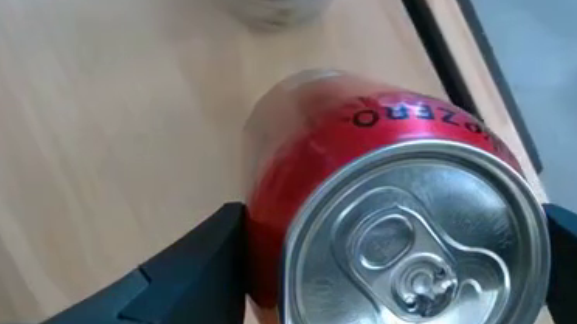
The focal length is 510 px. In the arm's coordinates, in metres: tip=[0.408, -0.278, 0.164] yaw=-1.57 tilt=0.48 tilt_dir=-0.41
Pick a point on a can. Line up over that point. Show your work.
Can: pixel (379, 253)
Going straight down, the gripper lands at: (405, 226)
Gap right in the picture ~ -0.009 m
Gap up in the picture ~ -0.003 m
Picture right, in the arm's axes = (cos(yaw), sin(yaw)) = (cos(-1.57), sin(-1.57)) = (0.001, -1.000)
Picture up, in the arm's axes = (-sin(yaw), cos(yaw)) = (1.000, 0.001)
Move = gap right * picture right + gap up * picture up = -0.009 * (0.001, -1.000) + (-0.003) * (1.000, 0.001) = (-0.003, 0.009) m
Goal = tip + move = (0.408, -0.278) + (-0.003, 0.009) = (0.405, -0.269) m
Length of the move = sqrt((-0.003)**2 + 0.009**2) = 0.009 m
Lined up already (within 0.02 m)? 0.009 < 0.02, so yes
